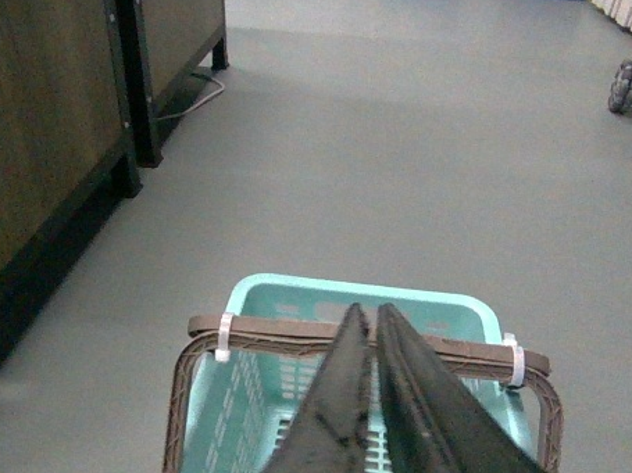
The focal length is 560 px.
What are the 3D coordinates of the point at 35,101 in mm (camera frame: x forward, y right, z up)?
(751, -388, 186)

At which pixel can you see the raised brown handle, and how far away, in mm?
(285, 329), 394 mm

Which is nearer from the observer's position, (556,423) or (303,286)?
(556,423)

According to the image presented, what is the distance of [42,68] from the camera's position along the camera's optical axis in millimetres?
765

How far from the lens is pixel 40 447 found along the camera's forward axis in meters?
0.649

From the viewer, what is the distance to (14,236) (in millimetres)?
725

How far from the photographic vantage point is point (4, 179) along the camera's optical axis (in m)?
0.696

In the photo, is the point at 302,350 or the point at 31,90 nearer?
the point at 302,350

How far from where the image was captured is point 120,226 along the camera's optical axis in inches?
40.37

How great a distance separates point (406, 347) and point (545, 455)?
0.362 metres

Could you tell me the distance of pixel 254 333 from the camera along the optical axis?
389 millimetres

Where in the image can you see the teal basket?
(339,287)

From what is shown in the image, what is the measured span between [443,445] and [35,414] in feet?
2.426

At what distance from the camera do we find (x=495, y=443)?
0.067 m

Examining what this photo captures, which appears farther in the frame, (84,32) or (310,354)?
(84,32)

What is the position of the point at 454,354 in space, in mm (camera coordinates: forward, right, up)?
(390, 97, -82)

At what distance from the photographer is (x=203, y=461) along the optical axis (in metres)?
0.454

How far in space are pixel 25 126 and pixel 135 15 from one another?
407mm
